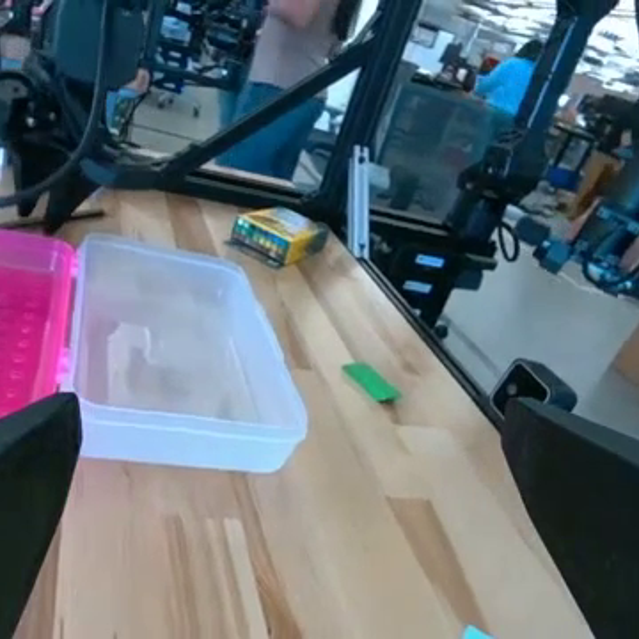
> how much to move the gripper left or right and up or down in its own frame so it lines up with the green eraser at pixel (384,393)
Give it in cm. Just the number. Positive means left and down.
[-8.9, 14.4]
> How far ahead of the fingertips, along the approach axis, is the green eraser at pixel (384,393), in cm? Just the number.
30.1
